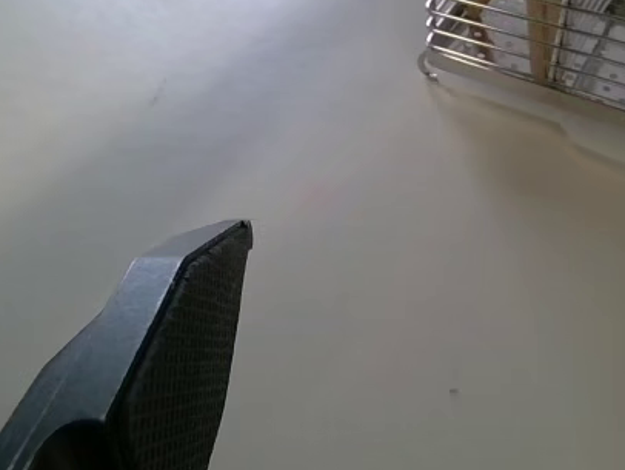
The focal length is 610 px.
Question: Guess how far the surface at (457,204) is from the lens. (in centimetres) Use a full sentence.
Answer: Along the camera's viewing axis, the surface at (457,204) is 26.4 cm out.

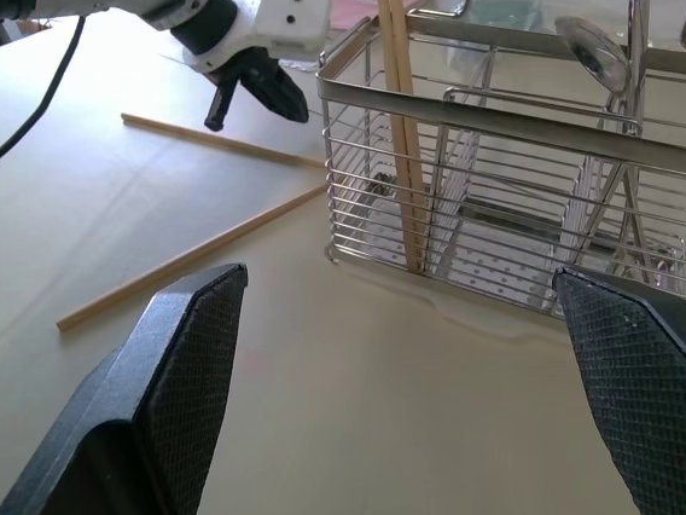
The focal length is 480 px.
Question: Guess how far the surface at (273,0) is from the lens. (in centimetres) Use a full sentence.
Answer: Along the camera's viewing axis, the surface at (273,0) is 33.4 cm out.

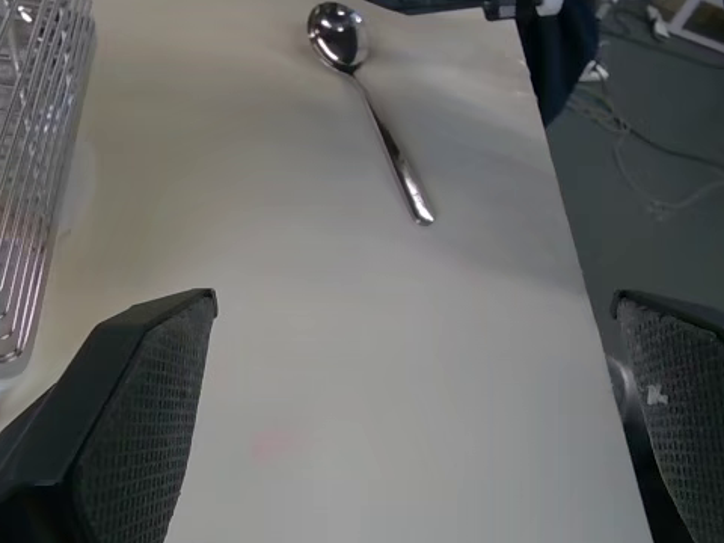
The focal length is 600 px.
Question: Guess how far the surface at (350,141) is from the lens. (in centimetres) Use a full sentence.
Answer: Along the camera's viewing axis, the surface at (350,141) is 33.5 cm out.

